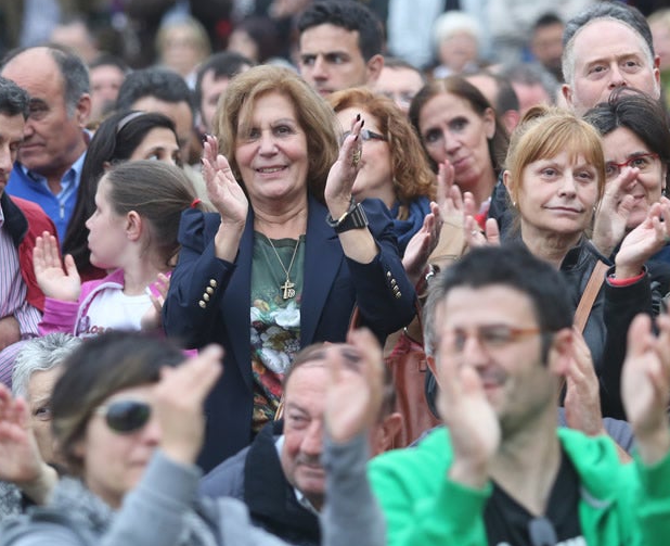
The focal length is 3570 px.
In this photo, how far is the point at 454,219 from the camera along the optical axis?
11.8 metres

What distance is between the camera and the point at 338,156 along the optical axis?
1094 centimetres

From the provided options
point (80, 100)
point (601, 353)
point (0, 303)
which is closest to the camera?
point (601, 353)

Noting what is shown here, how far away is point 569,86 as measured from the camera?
43.4 feet

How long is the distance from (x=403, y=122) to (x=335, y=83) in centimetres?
184

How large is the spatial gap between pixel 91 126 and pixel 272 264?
4788 mm

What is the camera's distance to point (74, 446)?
709cm

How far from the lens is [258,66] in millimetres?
11597

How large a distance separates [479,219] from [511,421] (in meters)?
4.89

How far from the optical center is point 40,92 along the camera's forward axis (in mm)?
14077

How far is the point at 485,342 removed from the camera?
7.28 m

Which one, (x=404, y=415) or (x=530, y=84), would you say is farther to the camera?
(x=530, y=84)

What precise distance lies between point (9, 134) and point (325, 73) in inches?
115

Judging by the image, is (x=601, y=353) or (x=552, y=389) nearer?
(x=552, y=389)

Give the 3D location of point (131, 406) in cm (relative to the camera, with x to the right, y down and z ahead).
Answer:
(-40, 26, 693)

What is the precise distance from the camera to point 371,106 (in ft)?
42.2

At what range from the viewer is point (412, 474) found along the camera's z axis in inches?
290

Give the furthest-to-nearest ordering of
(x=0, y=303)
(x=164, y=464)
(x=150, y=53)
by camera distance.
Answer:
1. (x=150, y=53)
2. (x=0, y=303)
3. (x=164, y=464)

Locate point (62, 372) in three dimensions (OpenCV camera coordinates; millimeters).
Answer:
(-550, 201, 7189)

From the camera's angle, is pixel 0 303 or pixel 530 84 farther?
pixel 530 84

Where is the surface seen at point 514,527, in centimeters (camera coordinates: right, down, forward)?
(37, 52, 734)

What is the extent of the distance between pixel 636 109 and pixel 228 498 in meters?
4.43

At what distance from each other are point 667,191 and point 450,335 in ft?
14.8
